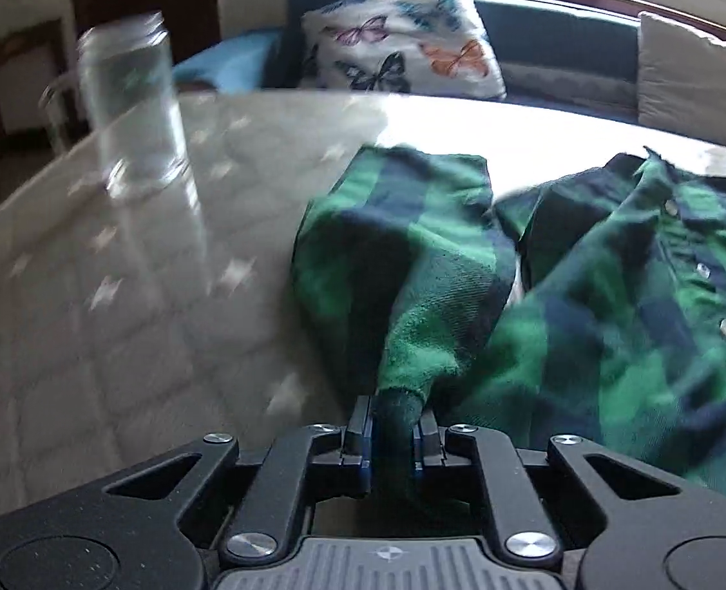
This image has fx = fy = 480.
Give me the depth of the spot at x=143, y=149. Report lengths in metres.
around 0.367 m

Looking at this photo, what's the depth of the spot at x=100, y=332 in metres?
around 0.253 m

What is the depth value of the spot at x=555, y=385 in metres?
around 0.197 m

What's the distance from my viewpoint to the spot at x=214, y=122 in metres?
around 0.505 m

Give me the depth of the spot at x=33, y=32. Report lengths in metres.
around 1.753 m

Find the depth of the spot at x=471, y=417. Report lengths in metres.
around 0.171 m

